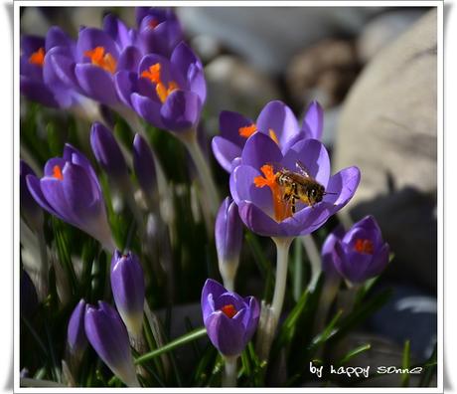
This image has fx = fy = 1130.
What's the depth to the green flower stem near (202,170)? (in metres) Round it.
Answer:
About 0.43 metres.
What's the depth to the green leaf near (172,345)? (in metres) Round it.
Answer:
About 0.40 metres.
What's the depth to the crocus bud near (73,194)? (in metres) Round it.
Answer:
About 0.38 metres.
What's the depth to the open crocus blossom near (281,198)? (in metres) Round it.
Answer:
About 0.37 metres.
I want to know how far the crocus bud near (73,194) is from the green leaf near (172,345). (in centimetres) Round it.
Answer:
About 6 centimetres.
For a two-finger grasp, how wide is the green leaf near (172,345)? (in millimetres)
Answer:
About 3 millimetres.
